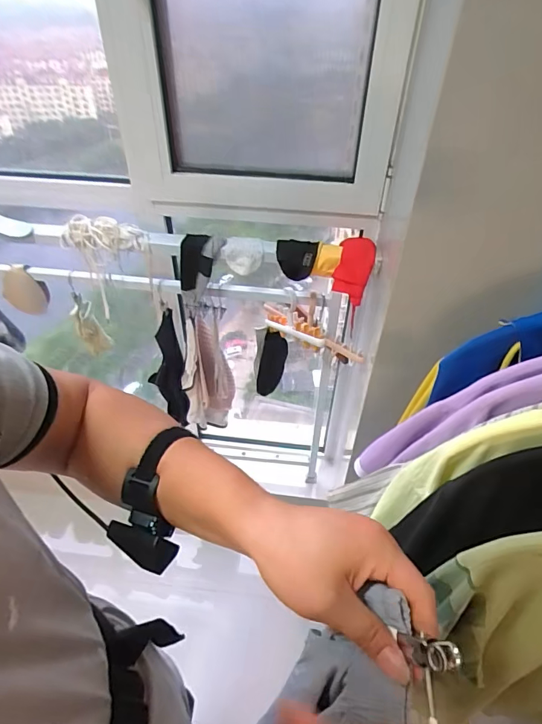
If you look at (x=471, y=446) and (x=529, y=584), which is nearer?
(x=529, y=584)

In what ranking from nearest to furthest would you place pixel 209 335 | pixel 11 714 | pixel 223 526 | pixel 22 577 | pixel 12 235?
pixel 11 714 < pixel 22 577 < pixel 223 526 < pixel 12 235 < pixel 209 335

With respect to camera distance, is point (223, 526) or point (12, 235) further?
point (12, 235)

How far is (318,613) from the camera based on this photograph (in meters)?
0.29

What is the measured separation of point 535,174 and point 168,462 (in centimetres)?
64.1

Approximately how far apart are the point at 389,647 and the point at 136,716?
0.21 metres

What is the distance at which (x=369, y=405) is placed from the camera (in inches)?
37.20

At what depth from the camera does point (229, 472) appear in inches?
14.24

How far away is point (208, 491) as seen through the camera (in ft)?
1.14

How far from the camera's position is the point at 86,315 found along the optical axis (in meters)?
1.18

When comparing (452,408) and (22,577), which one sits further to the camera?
(452,408)

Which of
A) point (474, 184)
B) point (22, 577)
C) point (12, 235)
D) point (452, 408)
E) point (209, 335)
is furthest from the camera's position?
point (209, 335)

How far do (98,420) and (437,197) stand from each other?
0.58 metres

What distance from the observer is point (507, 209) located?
66.2 cm

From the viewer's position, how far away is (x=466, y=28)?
490 mm

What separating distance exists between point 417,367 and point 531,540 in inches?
20.89

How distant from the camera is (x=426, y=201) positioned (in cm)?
67.0

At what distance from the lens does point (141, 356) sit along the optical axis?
1257 mm

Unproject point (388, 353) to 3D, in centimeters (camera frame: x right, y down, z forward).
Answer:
(24.7, -1.8, 89.8)

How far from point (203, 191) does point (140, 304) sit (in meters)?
0.34

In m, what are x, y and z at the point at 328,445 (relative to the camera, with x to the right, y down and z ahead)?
(0.220, 0.316, 1.626)

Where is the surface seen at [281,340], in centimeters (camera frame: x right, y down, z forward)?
(3.0, -6.1, 122.3)

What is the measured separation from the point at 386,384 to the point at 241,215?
20.78 inches
